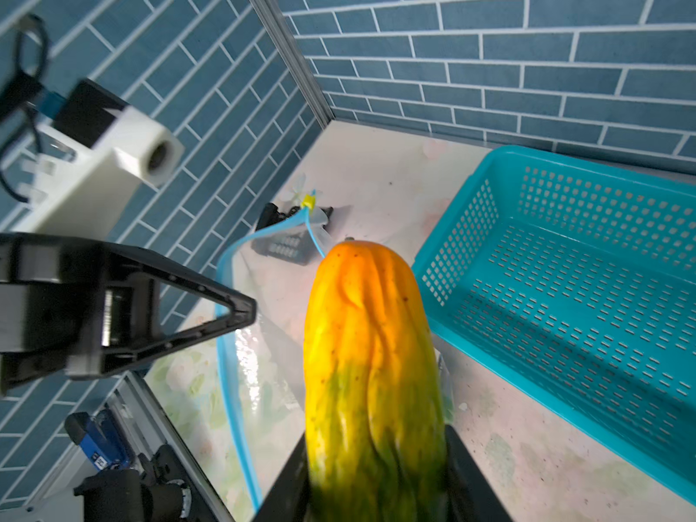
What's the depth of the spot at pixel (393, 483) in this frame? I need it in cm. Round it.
~6 centimetres.
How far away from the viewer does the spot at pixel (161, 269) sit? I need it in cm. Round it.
~16 centimetres.
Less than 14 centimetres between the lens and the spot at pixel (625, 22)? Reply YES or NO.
NO.
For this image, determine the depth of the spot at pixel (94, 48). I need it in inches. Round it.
~20 inches.
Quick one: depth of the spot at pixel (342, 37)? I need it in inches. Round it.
~23 inches.
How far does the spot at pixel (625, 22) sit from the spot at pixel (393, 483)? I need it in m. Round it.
~0.50 metres.
